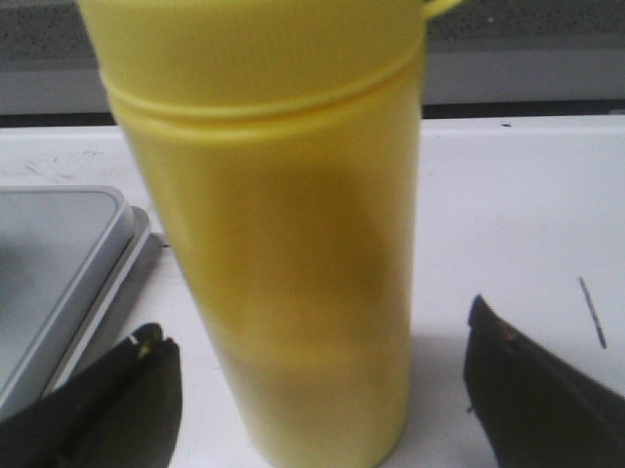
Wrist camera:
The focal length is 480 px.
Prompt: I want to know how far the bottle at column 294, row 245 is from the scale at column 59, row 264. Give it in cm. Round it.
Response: 16

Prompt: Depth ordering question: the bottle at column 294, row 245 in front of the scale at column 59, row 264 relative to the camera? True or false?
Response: True

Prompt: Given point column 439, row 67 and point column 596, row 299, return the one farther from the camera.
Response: point column 439, row 67

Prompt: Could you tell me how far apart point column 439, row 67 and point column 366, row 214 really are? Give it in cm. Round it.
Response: 25

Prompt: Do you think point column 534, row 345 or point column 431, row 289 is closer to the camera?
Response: point column 534, row 345

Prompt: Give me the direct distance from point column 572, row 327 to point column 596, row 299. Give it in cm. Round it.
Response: 2

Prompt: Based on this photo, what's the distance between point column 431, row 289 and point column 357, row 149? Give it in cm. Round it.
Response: 14

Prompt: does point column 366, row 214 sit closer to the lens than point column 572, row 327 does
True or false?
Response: True

